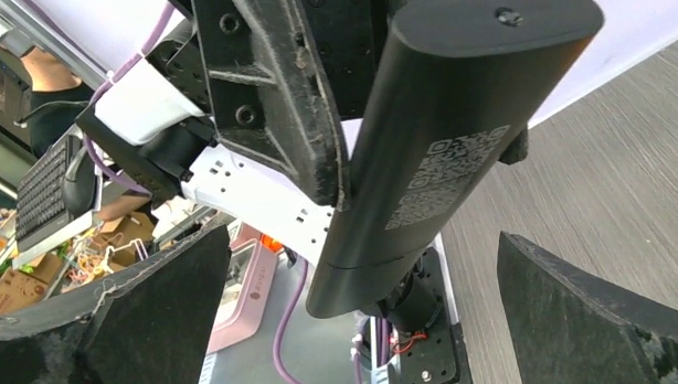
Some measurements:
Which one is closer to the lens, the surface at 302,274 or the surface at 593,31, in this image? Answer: the surface at 593,31
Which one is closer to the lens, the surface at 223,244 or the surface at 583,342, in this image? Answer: the surface at 583,342
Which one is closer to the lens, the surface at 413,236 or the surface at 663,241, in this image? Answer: the surface at 413,236
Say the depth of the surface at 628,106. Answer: 58.2 cm
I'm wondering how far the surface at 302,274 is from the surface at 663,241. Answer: 53.4 cm
